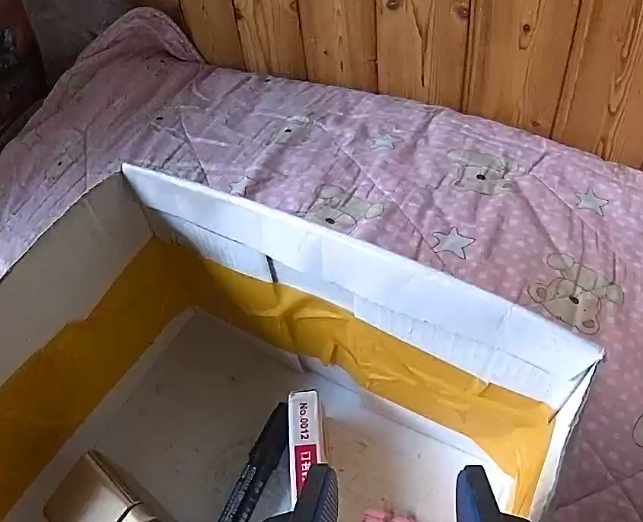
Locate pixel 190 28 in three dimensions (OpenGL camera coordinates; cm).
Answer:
(-17.8, 31.0, -54.6)

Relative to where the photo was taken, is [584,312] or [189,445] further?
[584,312]

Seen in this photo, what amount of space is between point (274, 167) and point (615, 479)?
1.120 ft

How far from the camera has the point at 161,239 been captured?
24.2 cm

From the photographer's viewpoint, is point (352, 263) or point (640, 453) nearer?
point (352, 263)

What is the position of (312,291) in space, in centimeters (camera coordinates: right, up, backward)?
(-0.4, -1.3, -19.3)

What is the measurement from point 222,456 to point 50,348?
109 millimetres

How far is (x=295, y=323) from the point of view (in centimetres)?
22.3

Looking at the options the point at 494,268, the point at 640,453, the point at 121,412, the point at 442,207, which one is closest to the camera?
the point at 640,453

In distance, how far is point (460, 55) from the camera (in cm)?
39.4

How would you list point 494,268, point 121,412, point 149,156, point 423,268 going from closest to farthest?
point 423,268 → point 121,412 → point 494,268 → point 149,156

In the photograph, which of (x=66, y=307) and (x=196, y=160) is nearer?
(x=66, y=307)

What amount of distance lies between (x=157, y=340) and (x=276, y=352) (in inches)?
3.12

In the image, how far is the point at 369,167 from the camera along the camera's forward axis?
38.1 centimetres

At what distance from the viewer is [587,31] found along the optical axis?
30.8cm

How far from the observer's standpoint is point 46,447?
0.21 meters

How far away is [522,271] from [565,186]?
0.358 feet

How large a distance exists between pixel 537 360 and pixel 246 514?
156mm

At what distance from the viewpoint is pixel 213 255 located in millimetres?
219

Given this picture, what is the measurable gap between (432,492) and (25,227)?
0.45 meters

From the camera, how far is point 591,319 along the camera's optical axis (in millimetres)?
260

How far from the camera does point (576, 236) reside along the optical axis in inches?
12.13

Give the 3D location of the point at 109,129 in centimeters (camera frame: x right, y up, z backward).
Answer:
(-25.1, 16.3, -50.0)
